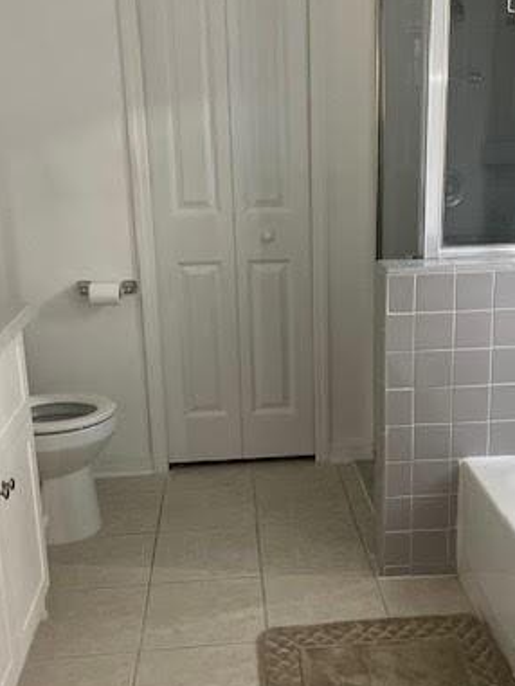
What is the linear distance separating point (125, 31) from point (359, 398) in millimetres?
1576

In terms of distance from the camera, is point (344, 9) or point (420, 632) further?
point (344, 9)

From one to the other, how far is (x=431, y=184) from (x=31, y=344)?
1.64 m

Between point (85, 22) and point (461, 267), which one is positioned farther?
point (85, 22)

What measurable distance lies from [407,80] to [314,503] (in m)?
1.45

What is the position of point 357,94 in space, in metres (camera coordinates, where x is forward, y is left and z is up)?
(3.16, -0.35, 0.88)

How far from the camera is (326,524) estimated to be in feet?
9.72

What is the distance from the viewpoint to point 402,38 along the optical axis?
2.76 m

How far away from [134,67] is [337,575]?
5.98ft

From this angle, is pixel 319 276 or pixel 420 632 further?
pixel 319 276

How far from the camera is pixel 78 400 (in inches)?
121

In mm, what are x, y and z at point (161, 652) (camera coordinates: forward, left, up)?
(2311, 250, -807)

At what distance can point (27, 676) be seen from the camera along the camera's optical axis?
88.3 inches

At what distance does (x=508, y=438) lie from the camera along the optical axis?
249cm

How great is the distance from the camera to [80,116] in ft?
10.3

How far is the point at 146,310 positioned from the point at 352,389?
842 mm

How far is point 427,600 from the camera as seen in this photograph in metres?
2.49

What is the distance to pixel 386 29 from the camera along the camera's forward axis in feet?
9.82

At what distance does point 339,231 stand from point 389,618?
4.78ft

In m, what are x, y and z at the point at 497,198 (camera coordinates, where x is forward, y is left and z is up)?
(2.56, -0.69, 0.41)

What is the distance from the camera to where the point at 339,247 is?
130 inches
